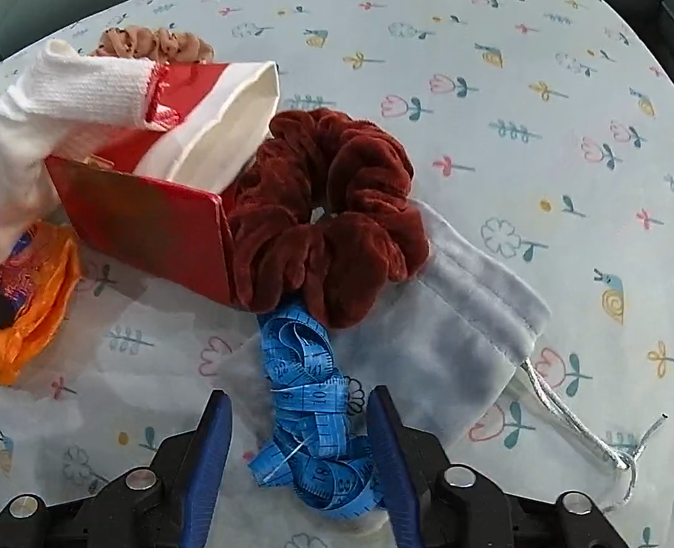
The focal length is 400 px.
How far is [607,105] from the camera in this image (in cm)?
17.5

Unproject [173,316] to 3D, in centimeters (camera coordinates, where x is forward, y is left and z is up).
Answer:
(15.2, 6.5, -1.7)

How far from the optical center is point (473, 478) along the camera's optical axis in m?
0.075

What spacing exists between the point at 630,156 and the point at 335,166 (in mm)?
155

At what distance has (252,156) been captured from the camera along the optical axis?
0.159m

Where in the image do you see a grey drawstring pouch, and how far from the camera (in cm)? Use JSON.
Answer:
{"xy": [440, 333], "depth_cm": 12.8}

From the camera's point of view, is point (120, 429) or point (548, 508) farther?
point (120, 429)

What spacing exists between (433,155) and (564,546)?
152 mm

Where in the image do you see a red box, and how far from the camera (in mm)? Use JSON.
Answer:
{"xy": [160, 208], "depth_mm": 121}

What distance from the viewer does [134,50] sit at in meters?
0.153

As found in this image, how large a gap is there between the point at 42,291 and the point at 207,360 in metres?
0.087

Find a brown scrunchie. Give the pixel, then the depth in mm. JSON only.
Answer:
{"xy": [152, 44], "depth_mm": 158}

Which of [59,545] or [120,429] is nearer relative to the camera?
[59,545]

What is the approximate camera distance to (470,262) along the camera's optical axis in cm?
13.3

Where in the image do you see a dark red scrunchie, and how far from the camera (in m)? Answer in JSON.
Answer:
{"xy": [335, 208], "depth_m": 0.134}

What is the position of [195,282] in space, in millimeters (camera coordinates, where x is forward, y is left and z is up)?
(147, 53, -3)

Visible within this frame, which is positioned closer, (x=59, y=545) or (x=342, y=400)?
(x=59, y=545)

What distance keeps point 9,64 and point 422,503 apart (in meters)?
0.509

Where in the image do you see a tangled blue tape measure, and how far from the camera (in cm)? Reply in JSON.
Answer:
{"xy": [316, 419], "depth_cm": 11.3}

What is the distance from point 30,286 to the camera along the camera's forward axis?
151mm

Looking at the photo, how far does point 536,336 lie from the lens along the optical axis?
0.123 metres

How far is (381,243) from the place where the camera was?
122 millimetres
